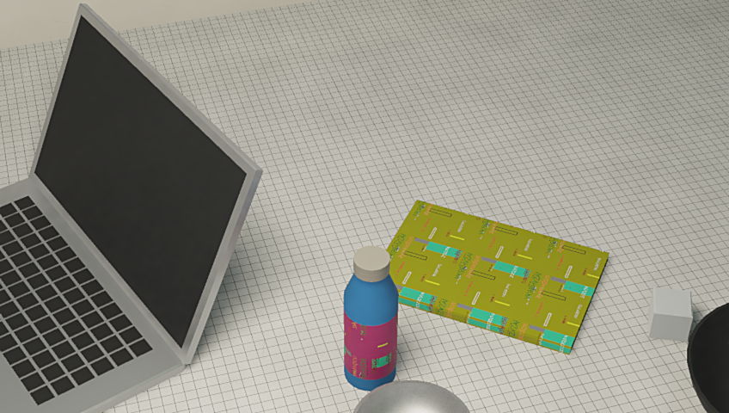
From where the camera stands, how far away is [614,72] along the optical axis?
1.462 metres

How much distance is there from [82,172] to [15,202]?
0.308ft

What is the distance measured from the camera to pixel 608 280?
1.191 m

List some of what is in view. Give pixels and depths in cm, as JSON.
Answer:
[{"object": "book", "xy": [494, 275], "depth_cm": 118.1}, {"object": "block", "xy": [670, 314], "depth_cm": 110.9}]

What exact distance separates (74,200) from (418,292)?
0.354 metres

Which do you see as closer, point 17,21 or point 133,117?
point 133,117

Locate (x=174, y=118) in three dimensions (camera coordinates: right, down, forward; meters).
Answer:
(-0.168, -0.078, 1.095)

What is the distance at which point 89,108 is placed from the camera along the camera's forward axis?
1.198 meters

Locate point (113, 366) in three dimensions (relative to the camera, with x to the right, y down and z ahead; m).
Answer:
(-0.221, 0.141, 1.084)

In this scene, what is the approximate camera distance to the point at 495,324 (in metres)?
1.131

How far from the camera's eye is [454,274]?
3.878 ft

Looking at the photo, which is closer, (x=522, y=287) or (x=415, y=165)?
(x=522, y=287)

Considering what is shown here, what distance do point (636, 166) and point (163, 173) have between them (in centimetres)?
52.1

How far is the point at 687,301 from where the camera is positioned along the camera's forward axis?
1.120 m

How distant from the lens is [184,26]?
1.534m

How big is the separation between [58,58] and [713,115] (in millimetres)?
770

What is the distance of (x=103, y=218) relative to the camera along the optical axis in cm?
118.1

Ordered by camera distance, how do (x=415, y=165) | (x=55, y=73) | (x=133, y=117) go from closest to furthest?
(x=133, y=117)
(x=415, y=165)
(x=55, y=73)
